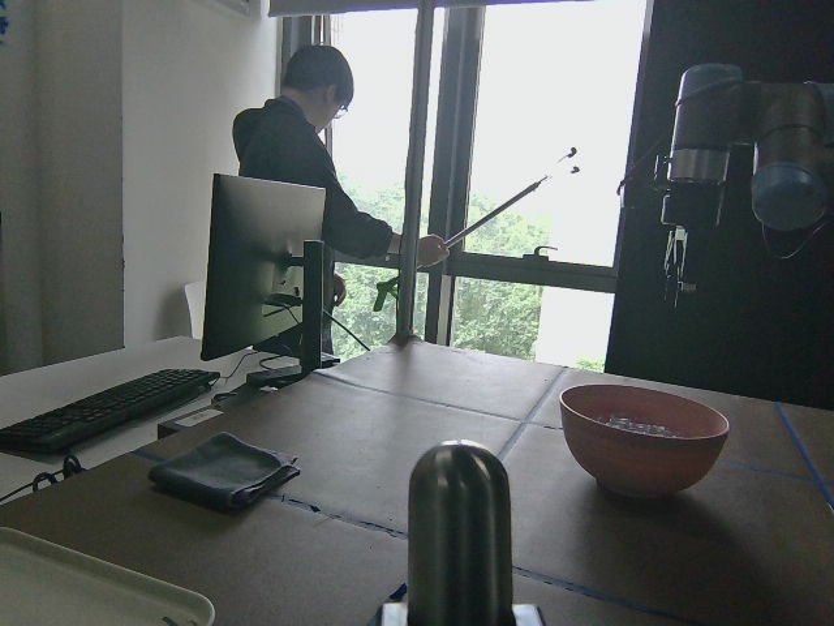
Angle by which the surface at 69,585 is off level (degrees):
0
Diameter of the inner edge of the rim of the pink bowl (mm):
197
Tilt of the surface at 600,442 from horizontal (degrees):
84
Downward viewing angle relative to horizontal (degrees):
10
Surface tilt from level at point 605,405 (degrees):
65
